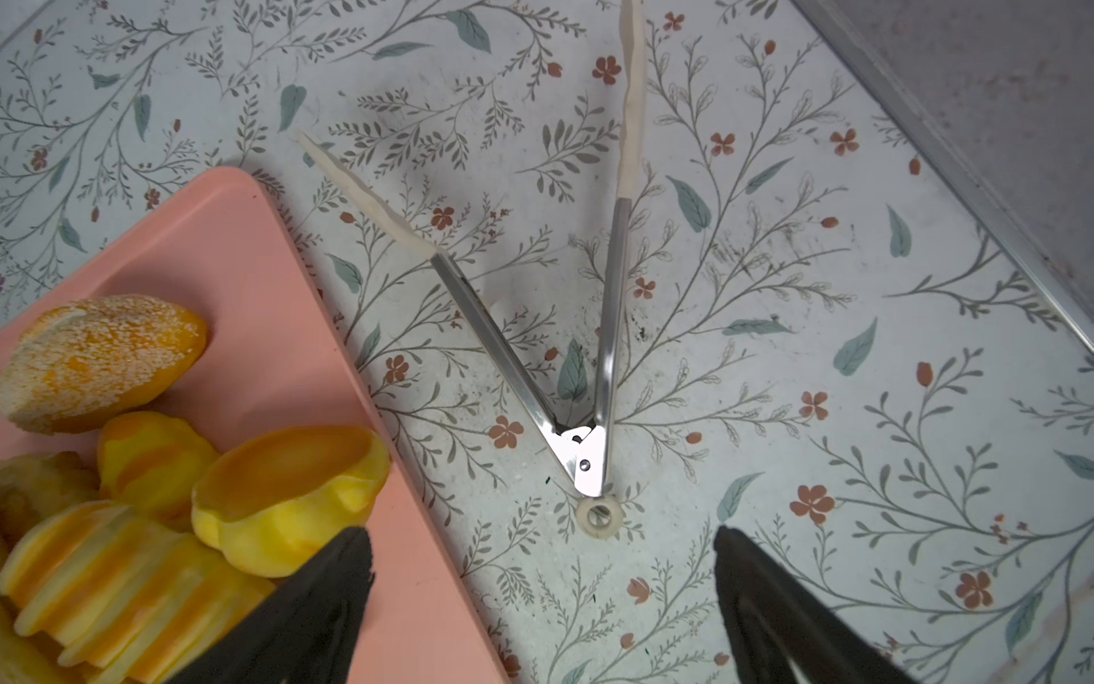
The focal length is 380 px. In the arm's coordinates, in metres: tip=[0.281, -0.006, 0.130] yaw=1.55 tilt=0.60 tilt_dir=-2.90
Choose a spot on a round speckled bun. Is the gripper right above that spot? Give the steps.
Round speckled bun: at (104, 352)
Going straight down, the gripper lands at: (573, 463)
Error right in the picture ≈ -0.250 m
Error up in the picture ≈ 0.053 m
Picture right, in the arm's axes = (cos(yaw), sin(yaw)) = (cos(1.55), sin(1.55)) = (0.021, 1.000)
Picture up, in the arm's axes = (-sin(yaw), cos(yaw)) = (-1.000, 0.021)
Move = error right × picture right + error up × picture up = -0.250 × (0.021, 1.000) + 0.053 × (-1.000, 0.021) = (-0.058, -0.249) m
New position = tip + move = (0.281, -0.006) + (-0.058, -0.249) = (0.223, -0.255) m
Length of the move = √((-0.058)² + (-0.249)²) = 0.256 m
Lined up (within 0.02 m)? 0.256 ≥ 0.02, so no
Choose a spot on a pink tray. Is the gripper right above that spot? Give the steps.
Pink tray: at (211, 252)
Going straight down, the gripper lands at: (573, 463)
Error right in the picture ≈ -0.238 m
Error up in the picture ≈ 0.116 m
Picture right, in the arm's axes = (cos(yaw), sin(yaw)) = (cos(1.55), sin(1.55)) = (0.021, 1.000)
Picture up, in the arm's axes = (-sin(yaw), cos(yaw)) = (-1.000, 0.021)
Move = error right × picture right + error up × picture up = -0.238 × (0.021, 1.000) + 0.116 × (-1.000, 0.021) = (-0.121, -0.236) m
New position = tip + move = (0.281, -0.006) + (-0.121, -0.236) = (0.160, -0.242) m
Length of the move = √((-0.121)² + (-0.236)²) = 0.265 m
Lined up (within 0.02 m)? 0.265 ≥ 0.02, so no
